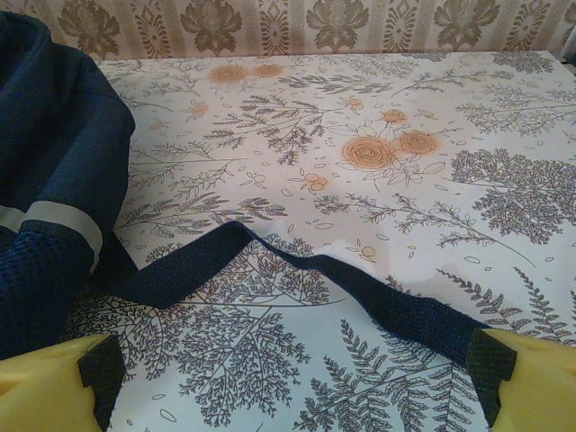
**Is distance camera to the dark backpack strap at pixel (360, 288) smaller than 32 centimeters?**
yes

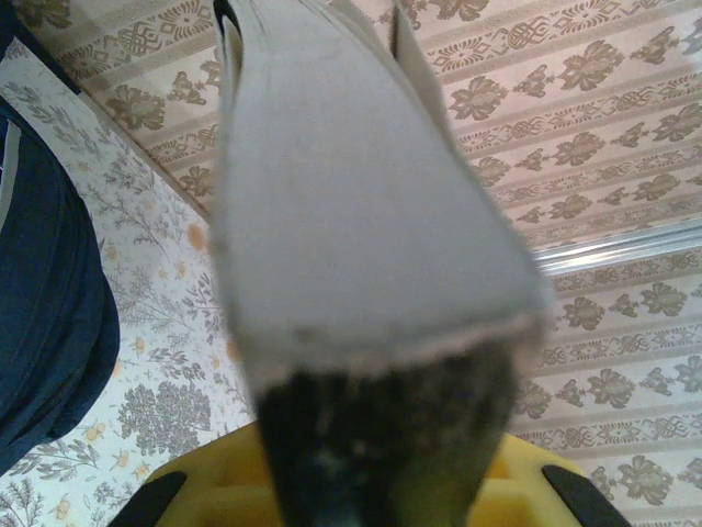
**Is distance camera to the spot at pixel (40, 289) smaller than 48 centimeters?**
yes

